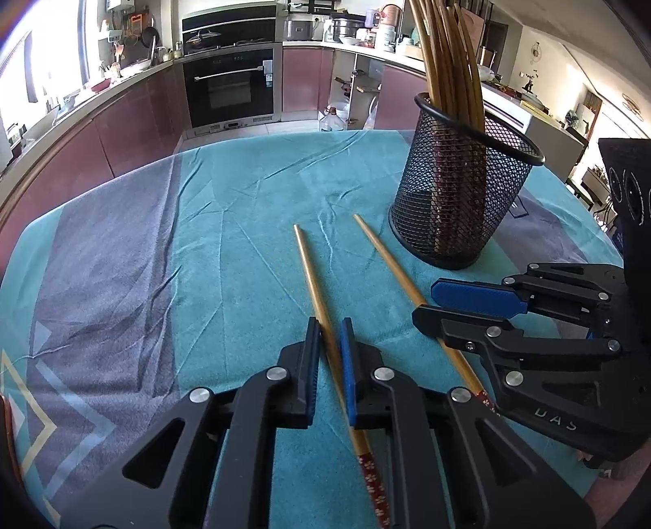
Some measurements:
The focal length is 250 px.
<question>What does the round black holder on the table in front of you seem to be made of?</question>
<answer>It seems to be made of metal mesh.</answer>
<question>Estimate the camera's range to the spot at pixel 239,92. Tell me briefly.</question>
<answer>Depth: 164.6 cm.</answer>
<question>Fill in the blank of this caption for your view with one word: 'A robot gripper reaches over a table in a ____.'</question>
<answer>Kitchen</answer>
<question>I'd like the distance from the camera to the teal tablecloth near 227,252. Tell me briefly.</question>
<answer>About 15.1 cm from the camera.</answer>
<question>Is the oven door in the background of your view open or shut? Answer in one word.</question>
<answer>Shut</answer>
